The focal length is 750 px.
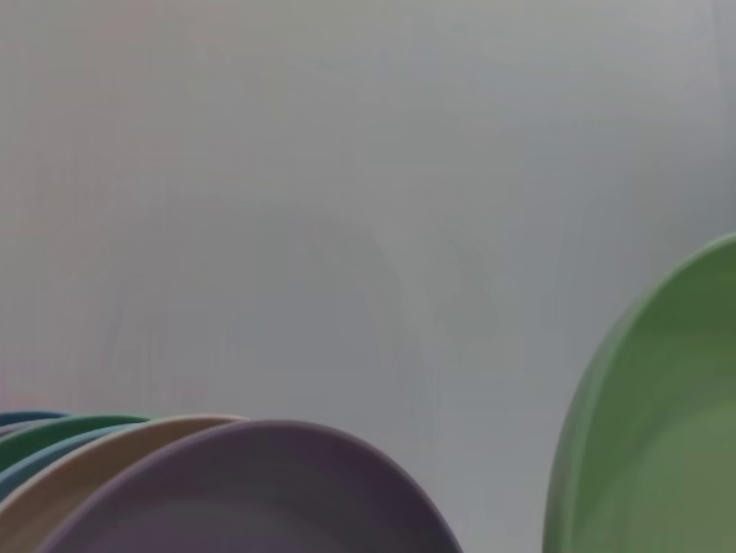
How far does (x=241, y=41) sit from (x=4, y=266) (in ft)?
0.577

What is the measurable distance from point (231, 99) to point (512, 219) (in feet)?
0.672

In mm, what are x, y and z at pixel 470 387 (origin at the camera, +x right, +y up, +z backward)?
(65, -70, -477)

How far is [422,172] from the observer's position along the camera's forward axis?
47.6 centimetres

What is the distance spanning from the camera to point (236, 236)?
409mm

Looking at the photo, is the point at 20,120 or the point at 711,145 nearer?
the point at 20,120

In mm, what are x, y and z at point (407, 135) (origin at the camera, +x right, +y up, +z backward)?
(25, 89, -473)

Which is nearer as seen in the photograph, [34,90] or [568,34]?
[34,90]

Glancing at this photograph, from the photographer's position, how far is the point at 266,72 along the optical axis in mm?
429

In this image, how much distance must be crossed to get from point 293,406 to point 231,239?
9.7cm

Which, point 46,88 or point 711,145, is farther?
point 711,145

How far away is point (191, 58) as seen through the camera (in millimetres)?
406

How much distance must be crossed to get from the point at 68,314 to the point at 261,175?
0.416ft

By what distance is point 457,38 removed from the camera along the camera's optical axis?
19.76 inches

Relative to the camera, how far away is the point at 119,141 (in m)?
0.383

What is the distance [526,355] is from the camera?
0.503 meters

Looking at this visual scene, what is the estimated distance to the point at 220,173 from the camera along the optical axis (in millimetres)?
408
